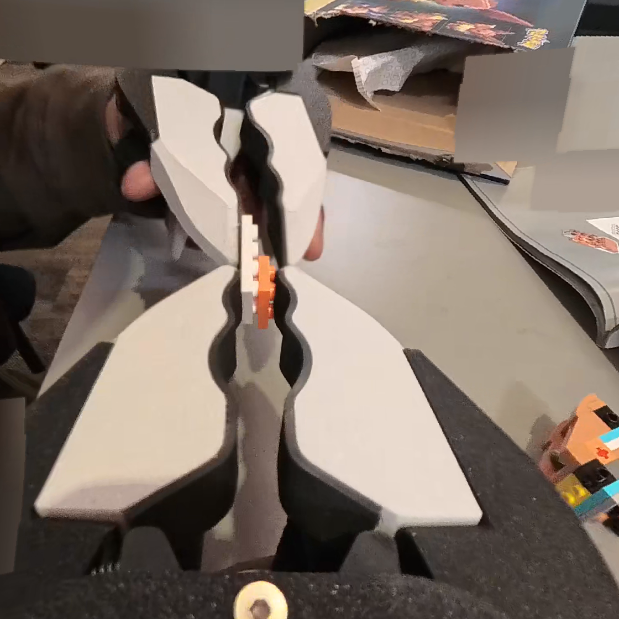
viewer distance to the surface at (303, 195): 16.1 cm
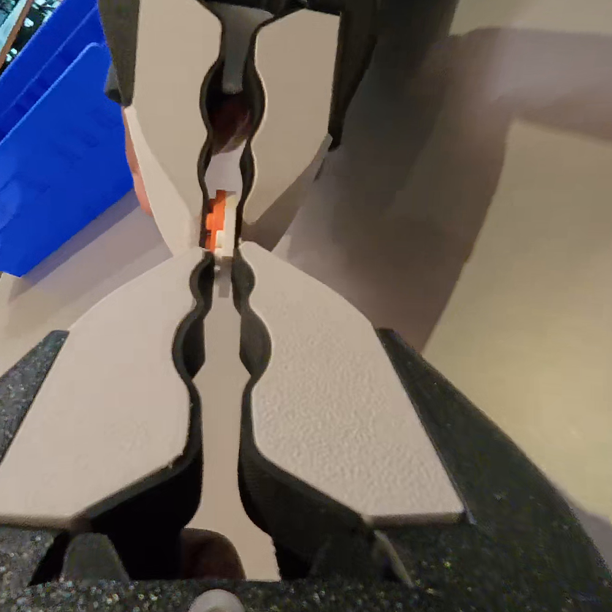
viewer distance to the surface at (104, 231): 40.2 cm
